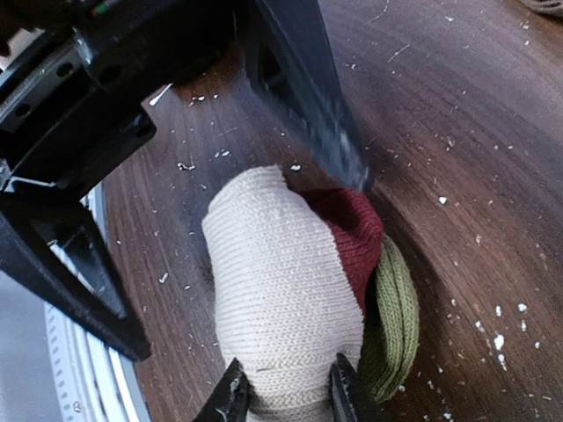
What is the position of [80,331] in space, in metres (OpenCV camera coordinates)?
(-0.170, 0.101, 0.193)

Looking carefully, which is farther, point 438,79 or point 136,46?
point 438,79

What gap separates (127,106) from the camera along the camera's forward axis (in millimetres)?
101

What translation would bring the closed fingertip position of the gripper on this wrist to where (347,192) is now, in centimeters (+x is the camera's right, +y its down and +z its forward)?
(2.2, -6.1, 1.7)

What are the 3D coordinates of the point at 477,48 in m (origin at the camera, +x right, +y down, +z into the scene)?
(0.103, -0.086, 0.121)

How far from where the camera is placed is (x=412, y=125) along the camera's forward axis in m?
0.127

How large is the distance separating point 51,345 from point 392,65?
365 millimetres

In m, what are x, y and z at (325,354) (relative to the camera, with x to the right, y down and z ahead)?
(0.011, 0.038, 0.071)

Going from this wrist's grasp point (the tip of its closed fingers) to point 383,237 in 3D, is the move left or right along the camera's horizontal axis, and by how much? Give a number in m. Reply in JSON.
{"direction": "right", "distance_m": 0.033}

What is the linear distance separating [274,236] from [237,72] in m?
0.162

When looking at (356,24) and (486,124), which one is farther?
(356,24)

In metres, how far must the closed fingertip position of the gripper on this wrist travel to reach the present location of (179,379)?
0.085

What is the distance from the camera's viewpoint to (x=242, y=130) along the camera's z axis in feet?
0.577

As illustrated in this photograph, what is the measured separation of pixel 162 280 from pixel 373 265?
130 millimetres

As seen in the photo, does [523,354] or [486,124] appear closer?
[523,354]

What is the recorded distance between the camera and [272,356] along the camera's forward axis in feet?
0.225

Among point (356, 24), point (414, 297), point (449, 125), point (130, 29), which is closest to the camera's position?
point (130, 29)

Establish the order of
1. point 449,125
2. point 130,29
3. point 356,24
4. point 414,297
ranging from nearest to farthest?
point 130,29, point 414,297, point 449,125, point 356,24

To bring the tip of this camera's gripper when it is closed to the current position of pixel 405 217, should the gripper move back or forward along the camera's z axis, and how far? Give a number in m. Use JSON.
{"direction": "forward", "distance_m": 0.024}

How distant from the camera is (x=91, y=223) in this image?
0.114 m

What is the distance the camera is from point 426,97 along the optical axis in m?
0.128

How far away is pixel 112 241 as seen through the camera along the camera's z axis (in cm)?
20.6

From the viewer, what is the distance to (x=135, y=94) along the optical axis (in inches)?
3.86

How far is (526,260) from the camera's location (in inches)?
3.44

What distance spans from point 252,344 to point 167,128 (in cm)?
19.5

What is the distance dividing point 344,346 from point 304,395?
0.018 meters

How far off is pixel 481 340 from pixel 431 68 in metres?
0.130
